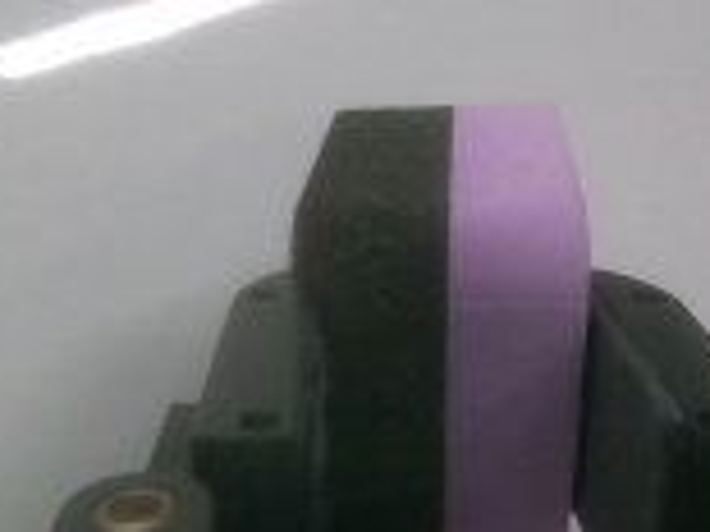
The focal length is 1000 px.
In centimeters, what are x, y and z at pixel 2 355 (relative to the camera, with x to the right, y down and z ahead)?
(-6.1, 1.5, 17.0)

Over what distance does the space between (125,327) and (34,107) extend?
1.65 inches

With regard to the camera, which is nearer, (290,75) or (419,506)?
(419,506)

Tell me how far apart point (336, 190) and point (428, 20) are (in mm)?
125

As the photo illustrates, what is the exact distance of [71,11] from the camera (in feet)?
0.589

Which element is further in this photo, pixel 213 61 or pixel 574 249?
pixel 213 61

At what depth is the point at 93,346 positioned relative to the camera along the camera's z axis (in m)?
0.176

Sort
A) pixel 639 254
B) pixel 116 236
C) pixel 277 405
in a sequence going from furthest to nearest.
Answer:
1. pixel 639 254
2. pixel 116 236
3. pixel 277 405

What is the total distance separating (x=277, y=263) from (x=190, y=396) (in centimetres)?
3.0

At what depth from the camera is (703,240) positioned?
0.754 ft

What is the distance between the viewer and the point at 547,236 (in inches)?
3.46

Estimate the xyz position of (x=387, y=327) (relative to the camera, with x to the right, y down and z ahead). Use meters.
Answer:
(0.003, 0.005, 0.087)

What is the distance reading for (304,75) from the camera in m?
0.195

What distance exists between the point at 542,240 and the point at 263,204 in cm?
10.8

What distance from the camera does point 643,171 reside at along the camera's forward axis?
0.225 metres

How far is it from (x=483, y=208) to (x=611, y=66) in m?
0.149

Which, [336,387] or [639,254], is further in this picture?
[639,254]

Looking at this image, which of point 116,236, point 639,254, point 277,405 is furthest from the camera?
point 639,254

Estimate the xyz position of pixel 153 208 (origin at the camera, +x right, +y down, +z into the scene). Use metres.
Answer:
(-0.037, -0.010, 0.182)

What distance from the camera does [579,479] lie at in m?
0.096

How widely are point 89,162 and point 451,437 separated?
0.110 metres

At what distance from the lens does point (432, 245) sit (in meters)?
0.086

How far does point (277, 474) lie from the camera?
0.075 meters
